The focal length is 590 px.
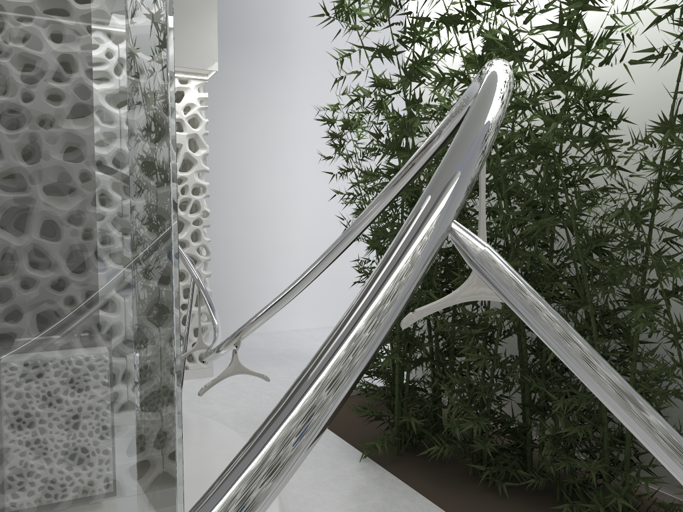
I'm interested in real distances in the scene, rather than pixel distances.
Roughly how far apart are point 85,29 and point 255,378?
517 cm

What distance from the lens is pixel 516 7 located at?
4.45 metres

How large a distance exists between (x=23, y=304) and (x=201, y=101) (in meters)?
5.27

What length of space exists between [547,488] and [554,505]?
0.73 ft

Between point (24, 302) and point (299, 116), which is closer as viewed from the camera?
point (24, 302)

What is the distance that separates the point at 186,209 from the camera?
612cm

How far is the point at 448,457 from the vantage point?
4178 mm

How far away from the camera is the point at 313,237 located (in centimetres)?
923

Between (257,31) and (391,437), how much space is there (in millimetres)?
6648

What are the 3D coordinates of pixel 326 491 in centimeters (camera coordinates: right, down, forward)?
(-9, 141, 354)

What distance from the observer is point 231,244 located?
8.65m

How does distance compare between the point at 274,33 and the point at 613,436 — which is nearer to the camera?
the point at 613,436

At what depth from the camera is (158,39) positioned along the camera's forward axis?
4.75 feet

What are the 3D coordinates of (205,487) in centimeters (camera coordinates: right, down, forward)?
(-75, 128, 327)

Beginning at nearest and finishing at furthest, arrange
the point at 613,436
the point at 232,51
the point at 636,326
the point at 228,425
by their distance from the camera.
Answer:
the point at 636,326
the point at 613,436
the point at 228,425
the point at 232,51

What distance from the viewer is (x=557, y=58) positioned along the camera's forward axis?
3.04 metres

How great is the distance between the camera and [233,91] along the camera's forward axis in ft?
28.1

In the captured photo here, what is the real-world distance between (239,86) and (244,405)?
16.7 feet

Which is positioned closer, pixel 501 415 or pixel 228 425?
pixel 501 415

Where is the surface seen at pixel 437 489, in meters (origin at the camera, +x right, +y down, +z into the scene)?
(0.59, 1.45, 3.67)

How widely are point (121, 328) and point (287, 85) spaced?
800cm

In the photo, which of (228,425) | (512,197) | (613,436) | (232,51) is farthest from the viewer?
(232,51)

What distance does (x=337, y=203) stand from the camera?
9385 millimetres
